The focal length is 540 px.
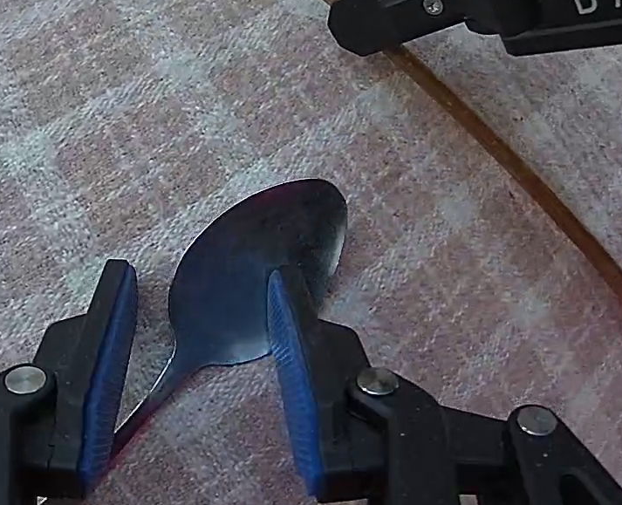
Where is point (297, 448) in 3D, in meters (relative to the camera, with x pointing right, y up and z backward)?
(-0.001, -0.033, -0.085)

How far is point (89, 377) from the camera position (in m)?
0.08

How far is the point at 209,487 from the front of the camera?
0.391ft

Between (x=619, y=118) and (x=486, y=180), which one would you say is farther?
(x=619, y=118)

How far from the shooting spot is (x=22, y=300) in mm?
115

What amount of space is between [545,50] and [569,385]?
0.11 m

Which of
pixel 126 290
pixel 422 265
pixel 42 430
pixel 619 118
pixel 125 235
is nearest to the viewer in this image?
pixel 42 430

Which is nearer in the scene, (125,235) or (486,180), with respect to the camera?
(125,235)

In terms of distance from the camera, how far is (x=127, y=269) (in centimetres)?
11.2

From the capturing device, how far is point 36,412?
0.07m

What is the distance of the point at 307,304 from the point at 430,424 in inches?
1.56

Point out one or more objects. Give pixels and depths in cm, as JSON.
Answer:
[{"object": "metal spoon", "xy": [261, 265], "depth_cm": 13.0}]

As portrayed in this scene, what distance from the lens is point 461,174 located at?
0.524 feet

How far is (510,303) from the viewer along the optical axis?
15.4 cm

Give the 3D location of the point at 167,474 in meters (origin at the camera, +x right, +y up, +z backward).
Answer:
(-0.031, -0.054, -0.117)

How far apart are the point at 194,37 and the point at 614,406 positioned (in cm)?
18.3

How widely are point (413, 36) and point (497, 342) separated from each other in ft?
0.29

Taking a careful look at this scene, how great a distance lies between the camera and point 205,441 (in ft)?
0.40
